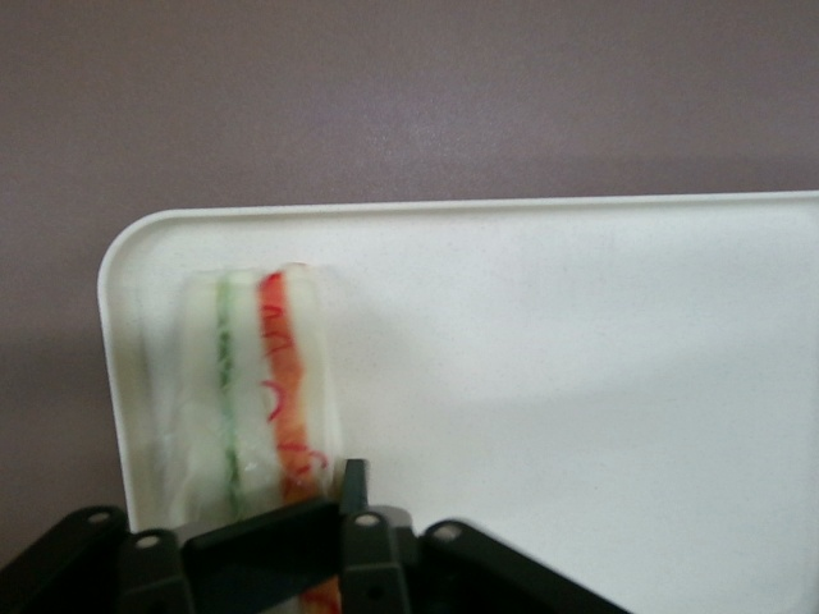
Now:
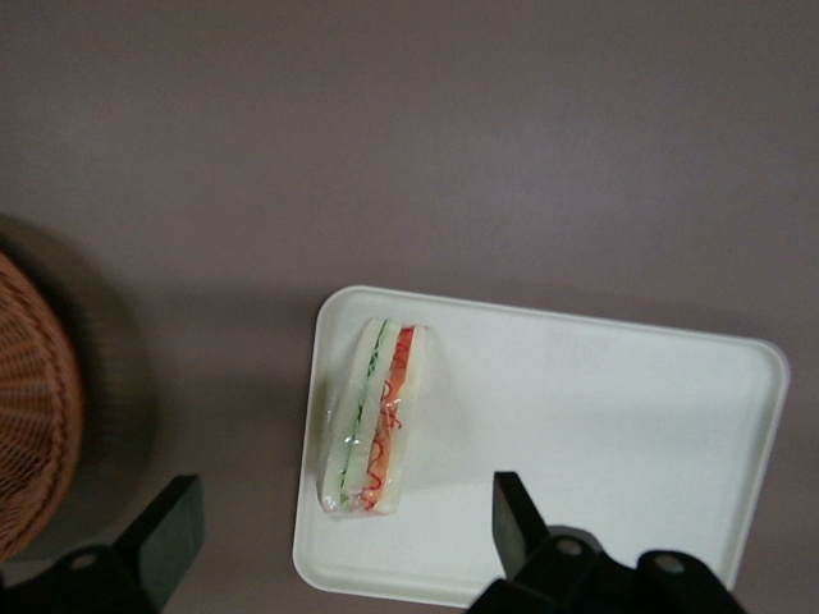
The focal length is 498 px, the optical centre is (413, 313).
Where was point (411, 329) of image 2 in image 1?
[278, 275]
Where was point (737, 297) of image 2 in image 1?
[786, 130]
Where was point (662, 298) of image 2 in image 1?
[679, 151]
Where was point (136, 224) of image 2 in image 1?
out of view
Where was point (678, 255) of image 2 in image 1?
[691, 76]
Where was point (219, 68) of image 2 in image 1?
out of view
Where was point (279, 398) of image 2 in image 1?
[63, 454]
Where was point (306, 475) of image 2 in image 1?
hidden
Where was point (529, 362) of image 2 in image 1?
[497, 294]
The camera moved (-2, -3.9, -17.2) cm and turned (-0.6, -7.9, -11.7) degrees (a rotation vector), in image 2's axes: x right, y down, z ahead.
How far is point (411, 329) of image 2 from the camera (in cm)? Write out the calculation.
In image 1: (278, 275)
Lens distortion: small
Corrected for the turn = (278, 275) rotated by (0.6, 7.9, 11.7) degrees = (360, 252)
Shift in y = 252 - 329 = -77 px
Pixels from centre = 252 - 313 = -61 px
Depth = (focal length × move down - pixels from centre × move ahead) / shift = (498 × (-3.9) - (-61) × (-17.2)) / (-77) = (-1942.2 - 1049.2) / (-77) = -2991.4 / (-77) = 38.8 cm
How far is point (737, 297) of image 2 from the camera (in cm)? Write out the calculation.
In image 1: (786, 130)
Lens distortion: small
Corrected for the turn = (786, 130) rotated by (0.6, 7.9, 11.7) degrees = (944, 197)
Shift in x = 944 - 737 = 207 px
Pixels from centre = 944 - 413 = 531 px
Depth = (focal length × move right - pixels from centre × move ahead) / shift = (498 × (-2) - 531 × (-17.2)) / 207 = (-996 - (-9133.2)) / 207 = 8137.2 / 207 = 39.3 cm
